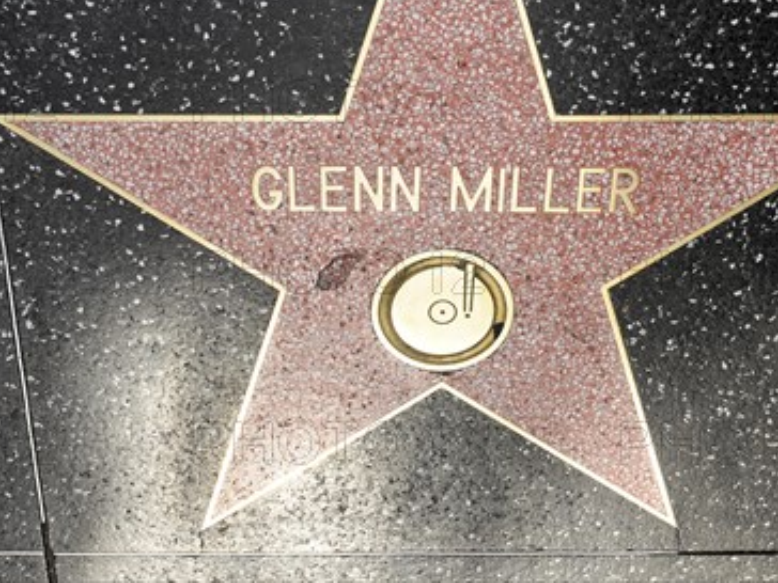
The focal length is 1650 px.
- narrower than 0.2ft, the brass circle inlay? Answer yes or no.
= no
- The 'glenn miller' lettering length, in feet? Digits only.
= 1.3
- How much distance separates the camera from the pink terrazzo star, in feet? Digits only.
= 5.4
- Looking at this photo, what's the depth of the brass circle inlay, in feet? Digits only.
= 5.6
